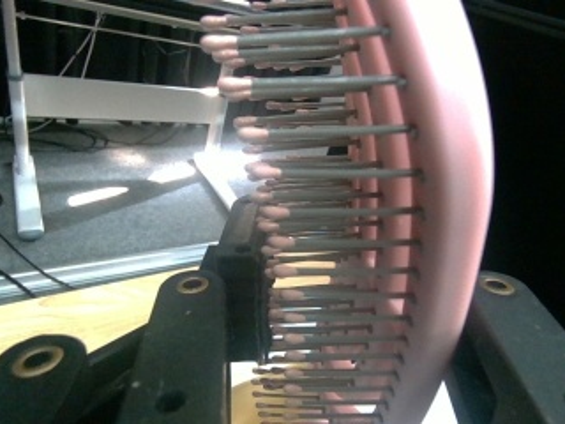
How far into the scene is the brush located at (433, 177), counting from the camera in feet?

0.2 feet

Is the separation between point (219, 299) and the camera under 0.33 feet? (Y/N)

Y

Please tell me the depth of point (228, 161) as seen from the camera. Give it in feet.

6.5 feet

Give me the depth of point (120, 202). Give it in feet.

4.9 feet

